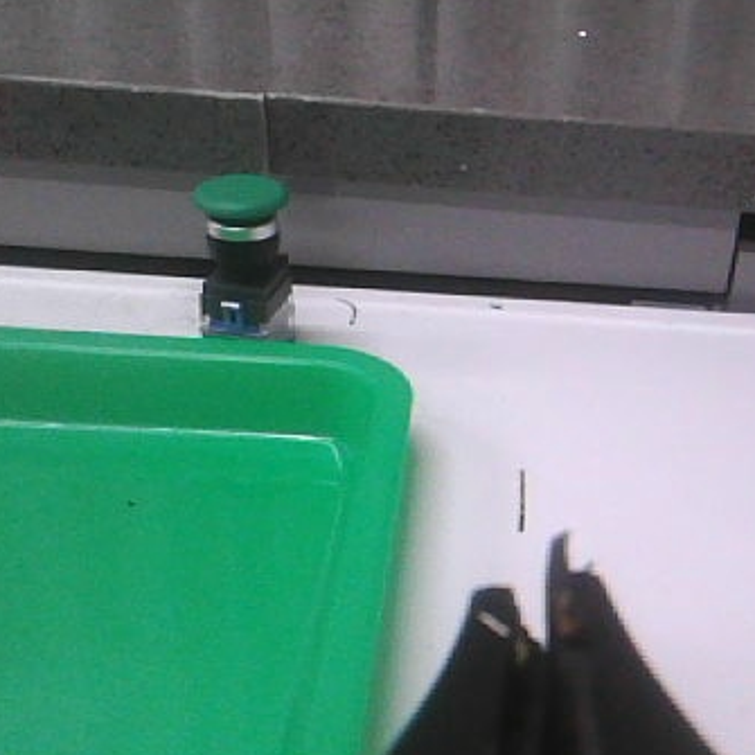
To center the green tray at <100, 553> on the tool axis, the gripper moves 6 inches left and 4 inches down.
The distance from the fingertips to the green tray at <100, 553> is 11 inches.
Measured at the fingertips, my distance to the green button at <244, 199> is 14 inches.
